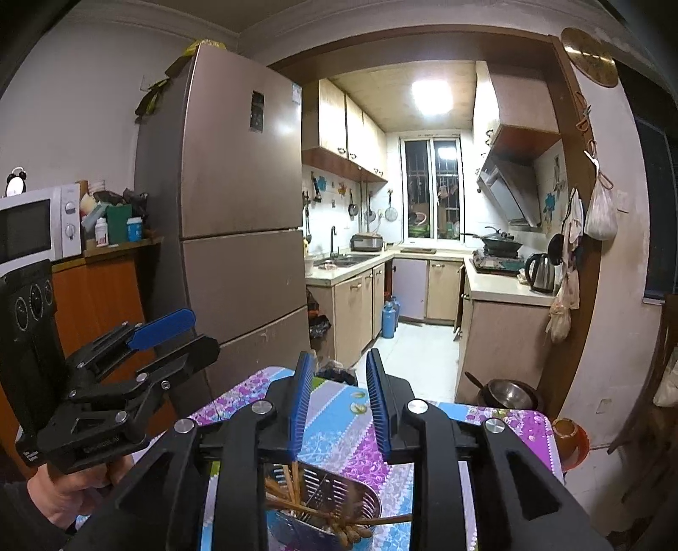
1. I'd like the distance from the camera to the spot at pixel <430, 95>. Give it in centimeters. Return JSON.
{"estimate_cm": 177.2}
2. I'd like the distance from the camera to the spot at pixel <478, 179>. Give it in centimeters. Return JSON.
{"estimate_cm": 241.0}
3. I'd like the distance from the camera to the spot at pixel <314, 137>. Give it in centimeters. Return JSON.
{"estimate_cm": 157.9}
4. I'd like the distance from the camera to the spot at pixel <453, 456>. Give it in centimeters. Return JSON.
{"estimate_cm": 5.5}
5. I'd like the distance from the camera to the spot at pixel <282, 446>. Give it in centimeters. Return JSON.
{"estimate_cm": 6.5}
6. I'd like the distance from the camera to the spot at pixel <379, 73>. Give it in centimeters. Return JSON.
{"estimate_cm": 150.7}
